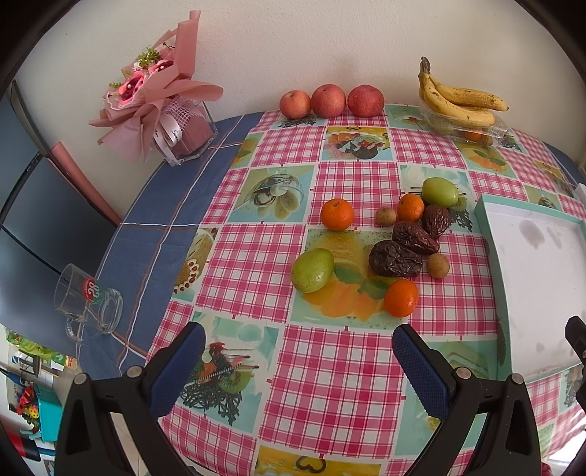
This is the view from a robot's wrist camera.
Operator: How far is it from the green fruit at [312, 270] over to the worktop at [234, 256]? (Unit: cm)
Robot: approximately 11.7 centimetres
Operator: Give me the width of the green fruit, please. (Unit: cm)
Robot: approximately 5.0 centimetres
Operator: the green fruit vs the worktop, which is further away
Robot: the worktop
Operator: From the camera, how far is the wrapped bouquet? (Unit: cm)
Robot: approximately 25.2 centimetres
